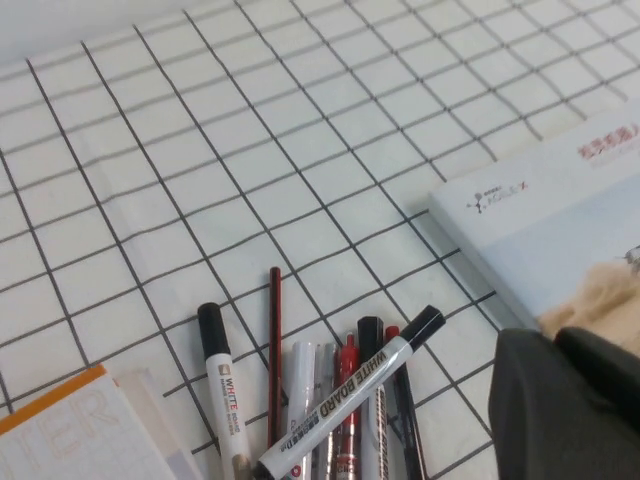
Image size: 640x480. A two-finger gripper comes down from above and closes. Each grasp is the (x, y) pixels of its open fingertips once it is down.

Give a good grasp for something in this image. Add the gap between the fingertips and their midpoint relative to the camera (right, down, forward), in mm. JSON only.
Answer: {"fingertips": [[382, 333], [427, 373]], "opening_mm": 37, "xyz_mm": [56, 65, 373]}

